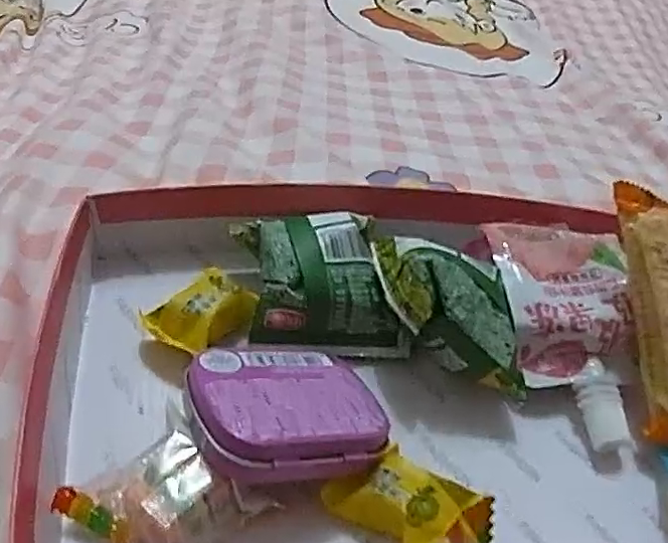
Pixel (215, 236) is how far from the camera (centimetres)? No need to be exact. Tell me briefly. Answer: About 26 centimeters.
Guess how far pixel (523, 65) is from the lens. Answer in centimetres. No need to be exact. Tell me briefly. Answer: It's about 64 centimeters away.
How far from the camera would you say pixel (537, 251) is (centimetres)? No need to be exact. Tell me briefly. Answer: Looks like 24 centimeters.
